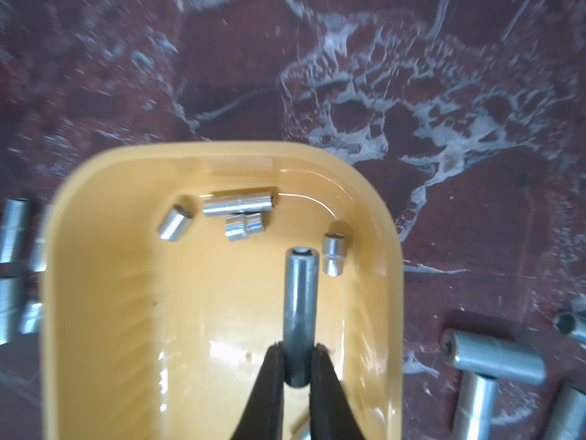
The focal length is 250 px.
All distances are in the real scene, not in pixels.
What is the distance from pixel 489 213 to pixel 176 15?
24.4 cm

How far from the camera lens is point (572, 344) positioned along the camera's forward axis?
0.151 metres

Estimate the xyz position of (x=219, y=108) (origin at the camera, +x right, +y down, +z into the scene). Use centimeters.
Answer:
(-5.1, -7.3, 17.2)

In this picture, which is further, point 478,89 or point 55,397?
point 478,89

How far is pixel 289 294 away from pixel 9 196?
0.254m

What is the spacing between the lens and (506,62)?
14.7 cm

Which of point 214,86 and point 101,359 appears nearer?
point 101,359

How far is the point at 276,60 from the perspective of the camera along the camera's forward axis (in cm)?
16.5

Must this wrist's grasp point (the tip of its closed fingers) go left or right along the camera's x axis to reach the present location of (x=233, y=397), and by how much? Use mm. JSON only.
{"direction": "left", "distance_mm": 43}

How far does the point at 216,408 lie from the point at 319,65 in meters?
0.233

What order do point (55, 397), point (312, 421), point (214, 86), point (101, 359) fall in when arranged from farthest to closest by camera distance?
point (214, 86) → point (101, 359) → point (55, 397) → point (312, 421)

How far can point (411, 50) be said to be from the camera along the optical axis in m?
0.154

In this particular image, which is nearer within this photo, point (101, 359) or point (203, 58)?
point (101, 359)

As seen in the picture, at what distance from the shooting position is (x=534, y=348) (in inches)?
6.04

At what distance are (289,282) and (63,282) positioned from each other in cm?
11.8

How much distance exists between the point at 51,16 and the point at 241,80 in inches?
6.20

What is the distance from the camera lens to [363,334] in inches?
5.81

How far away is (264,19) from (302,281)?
0.551ft

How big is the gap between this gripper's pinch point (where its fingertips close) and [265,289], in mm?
77

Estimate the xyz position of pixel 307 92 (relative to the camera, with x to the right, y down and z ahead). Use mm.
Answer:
(9, -79, 164)

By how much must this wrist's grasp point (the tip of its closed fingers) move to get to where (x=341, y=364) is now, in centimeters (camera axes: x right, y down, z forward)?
(3.1, 4.0, 6.9)

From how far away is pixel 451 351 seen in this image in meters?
0.149

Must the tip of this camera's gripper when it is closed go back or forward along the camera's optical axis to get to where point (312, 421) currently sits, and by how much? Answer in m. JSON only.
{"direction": "back", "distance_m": 0.030}

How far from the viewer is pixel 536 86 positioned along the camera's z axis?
0.146 m

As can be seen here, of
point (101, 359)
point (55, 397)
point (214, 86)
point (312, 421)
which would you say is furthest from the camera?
point (214, 86)

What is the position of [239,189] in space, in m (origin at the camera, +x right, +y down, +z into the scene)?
(-0.037, -0.020, 0.171)

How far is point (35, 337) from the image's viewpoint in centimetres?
20.1
